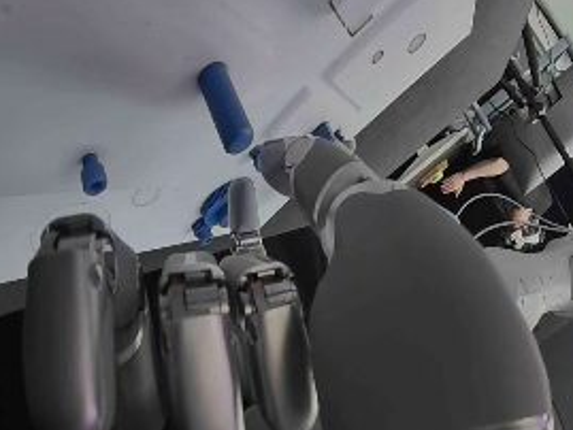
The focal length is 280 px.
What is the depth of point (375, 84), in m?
0.281
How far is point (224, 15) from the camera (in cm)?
11.8
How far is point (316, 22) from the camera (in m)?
0.169
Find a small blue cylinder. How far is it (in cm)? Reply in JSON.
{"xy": [231, 120], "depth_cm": 12.8}
